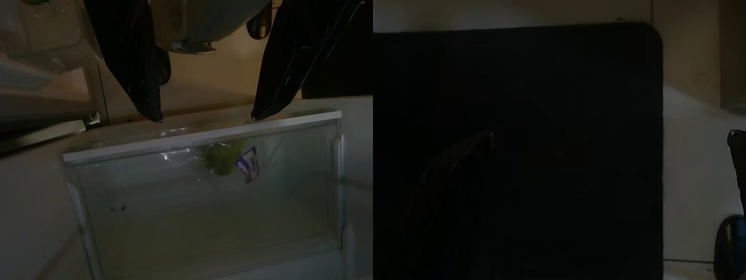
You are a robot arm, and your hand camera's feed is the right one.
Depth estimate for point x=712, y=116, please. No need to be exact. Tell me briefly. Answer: About 24 inches.
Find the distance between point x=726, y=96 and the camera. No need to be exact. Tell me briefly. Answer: Around 22 inches.
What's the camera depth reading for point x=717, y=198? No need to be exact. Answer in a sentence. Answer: That's 24 inches.
